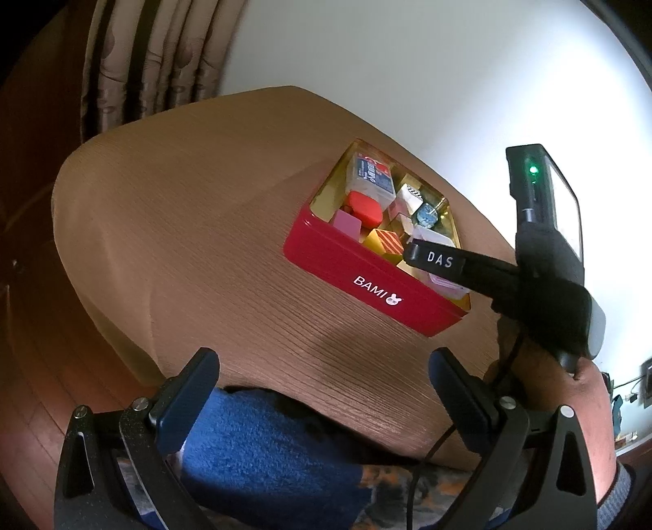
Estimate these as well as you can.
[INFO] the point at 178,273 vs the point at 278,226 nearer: the point at 178,273
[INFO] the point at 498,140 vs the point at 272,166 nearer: the point at 272,166
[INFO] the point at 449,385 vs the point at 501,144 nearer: the point at 449,385
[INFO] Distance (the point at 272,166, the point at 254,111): 0.19 m
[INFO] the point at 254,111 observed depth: 0.39 m
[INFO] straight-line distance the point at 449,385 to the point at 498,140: 0.62 m
